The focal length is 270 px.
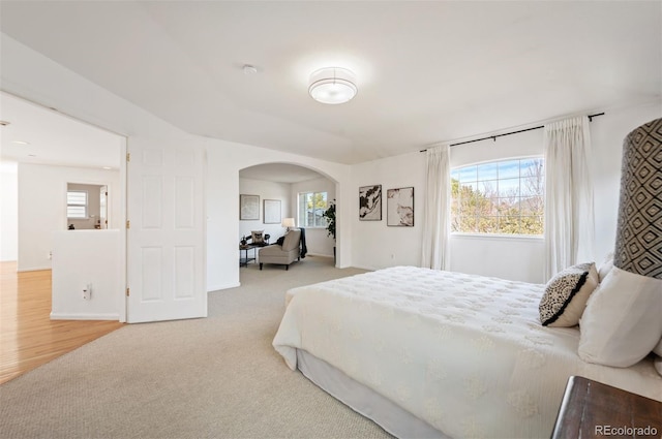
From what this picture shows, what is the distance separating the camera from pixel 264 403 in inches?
67.9

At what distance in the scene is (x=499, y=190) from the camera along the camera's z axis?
4.37 m

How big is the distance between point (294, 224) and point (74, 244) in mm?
5825

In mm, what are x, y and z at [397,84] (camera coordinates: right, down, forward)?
(697, -1416, 2785)

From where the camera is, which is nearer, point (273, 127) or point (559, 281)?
point (559, 281)

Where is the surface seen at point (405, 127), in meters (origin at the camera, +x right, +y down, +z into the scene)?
(1.15, -1.41, 4.09)

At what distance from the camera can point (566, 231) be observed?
3.50 meters

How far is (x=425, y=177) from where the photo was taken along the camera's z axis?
5.14 m

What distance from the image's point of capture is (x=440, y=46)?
2176mm

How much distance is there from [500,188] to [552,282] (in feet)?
10.9

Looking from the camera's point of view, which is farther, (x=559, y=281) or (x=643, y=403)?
(x=559, y=281)

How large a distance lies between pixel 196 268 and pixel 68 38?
2378mm

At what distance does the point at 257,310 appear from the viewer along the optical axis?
11.4 ft

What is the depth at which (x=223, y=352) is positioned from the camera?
2.37 m

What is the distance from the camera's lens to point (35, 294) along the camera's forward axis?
4168mm

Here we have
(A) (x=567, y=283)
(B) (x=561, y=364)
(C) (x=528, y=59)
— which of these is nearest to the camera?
(B) (x=561, y=364)

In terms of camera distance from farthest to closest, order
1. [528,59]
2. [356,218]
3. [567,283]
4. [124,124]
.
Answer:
1. [356,218]
2. [124,124]
3. [528,59]
4. [567,283]

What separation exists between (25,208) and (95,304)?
524 cm

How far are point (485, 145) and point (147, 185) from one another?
16.3 feet

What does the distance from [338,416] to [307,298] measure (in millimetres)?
785

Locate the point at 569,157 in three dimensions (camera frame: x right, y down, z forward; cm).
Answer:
(315, -82, 352)

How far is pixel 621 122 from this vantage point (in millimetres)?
3264

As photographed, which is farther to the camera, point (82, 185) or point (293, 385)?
point (82, 185)
